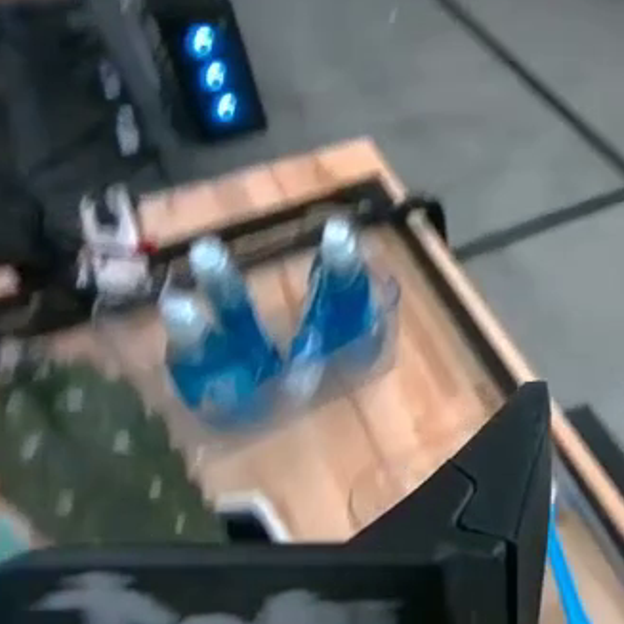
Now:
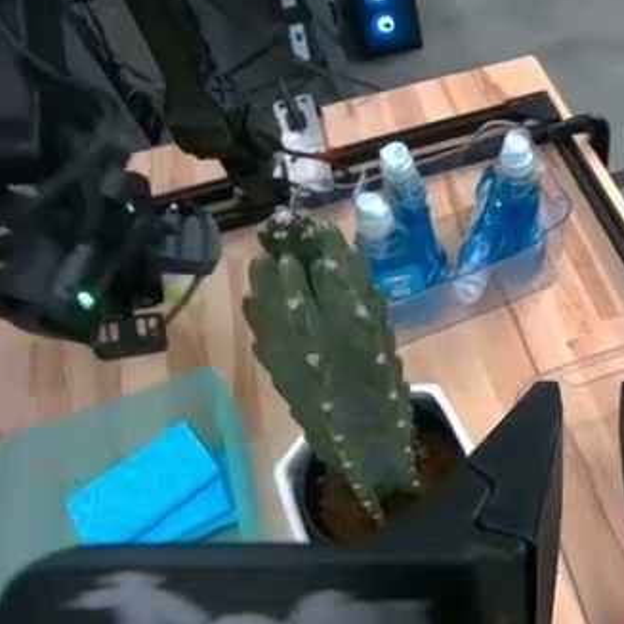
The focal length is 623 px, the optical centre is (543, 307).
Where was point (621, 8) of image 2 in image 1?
[466, 84]
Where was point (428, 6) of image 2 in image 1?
[270, 89]
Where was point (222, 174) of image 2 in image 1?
[12, 290]
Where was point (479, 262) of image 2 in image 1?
[312, 354]
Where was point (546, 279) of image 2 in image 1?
[387, 363]
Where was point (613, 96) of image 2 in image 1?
[461, 168]
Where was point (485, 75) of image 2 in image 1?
[317, 158]
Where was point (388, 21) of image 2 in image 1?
[227, 105]
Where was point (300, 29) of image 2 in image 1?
[128, 117]
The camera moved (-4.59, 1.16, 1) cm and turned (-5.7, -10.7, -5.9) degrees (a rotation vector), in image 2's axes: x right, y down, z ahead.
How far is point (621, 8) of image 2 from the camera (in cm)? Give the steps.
Same point in image 1: (466, 84)
Lens distortion: small
Corrected for the turn = (466, 84) rotated by (5.7, 10.7, 5.9) degrees = (609, 11)
Shift in x = 609 - 621 = -12 px
Pixels from centre = 609 - 543 = 66 px
Depth = (focal length * move right - pixels from centre * move ahead) / shift = (623 * (-4.59) - 66 * 1) / (-12) = (-2859.57 - 66) / (-12) = -2925.57 / (-12) = 243.8 cm
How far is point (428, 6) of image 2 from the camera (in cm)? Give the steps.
Same point in image 1: (270, 89)
Lens distortion: small
Corrected for the turn = (270, 89) rotated by (5.7, 10.7, 5.9) degrees = (417, 11)
Shift in x = 417 - 428 = -11 px
Pixels from centre = 417 - 543 = -126 px
Depth = (focal length * move right - pixels from centre * move ahead) / shift = (623 * (-4.59) - (-126) * 1) / (-11) = (-2859.57 - (-126)) / (-11) = -2733.57 / (-11) = 248.5 cm
